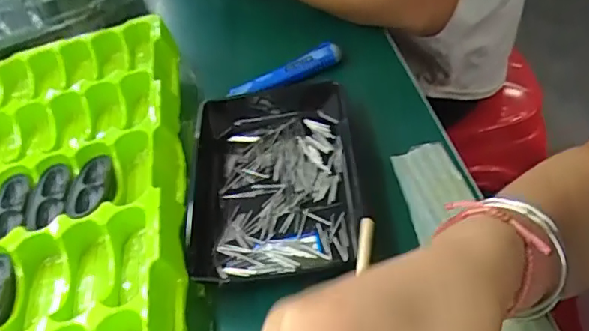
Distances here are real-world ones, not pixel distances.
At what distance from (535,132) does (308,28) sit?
414 mm

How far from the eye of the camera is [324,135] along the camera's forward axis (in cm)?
45.0

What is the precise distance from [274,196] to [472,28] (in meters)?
0.345

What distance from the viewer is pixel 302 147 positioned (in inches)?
17.31

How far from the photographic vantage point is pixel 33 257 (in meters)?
0.361

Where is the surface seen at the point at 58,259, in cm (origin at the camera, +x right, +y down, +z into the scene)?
(-15.7, 6.2, 36.3)

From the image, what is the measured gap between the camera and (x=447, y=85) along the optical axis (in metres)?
0.678

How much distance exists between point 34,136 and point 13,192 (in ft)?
0.256

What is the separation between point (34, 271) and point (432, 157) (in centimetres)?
29.1

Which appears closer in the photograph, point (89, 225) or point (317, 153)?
point (89, 225)

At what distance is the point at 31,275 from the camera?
0.364m

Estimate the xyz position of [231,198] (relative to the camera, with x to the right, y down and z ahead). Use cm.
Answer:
(-4.8, 2.6, 41.9)

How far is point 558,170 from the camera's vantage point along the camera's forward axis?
33.0 cm

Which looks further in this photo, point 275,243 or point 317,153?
point 317,153

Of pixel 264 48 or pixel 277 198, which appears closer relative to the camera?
pixel 277 198

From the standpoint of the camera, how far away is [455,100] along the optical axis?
0.722m

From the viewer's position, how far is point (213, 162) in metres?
0.446

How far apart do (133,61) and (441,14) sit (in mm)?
352

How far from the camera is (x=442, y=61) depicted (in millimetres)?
640

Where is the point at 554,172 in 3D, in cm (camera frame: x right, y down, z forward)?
(15.7, 0.4, 33.1)

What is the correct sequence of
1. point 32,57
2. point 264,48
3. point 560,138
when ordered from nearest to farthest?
point 32,57 < point 264,48 < point 560,138

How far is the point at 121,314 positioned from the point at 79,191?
0.122m

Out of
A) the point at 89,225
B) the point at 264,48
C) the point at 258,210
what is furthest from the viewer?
the point at 264,48
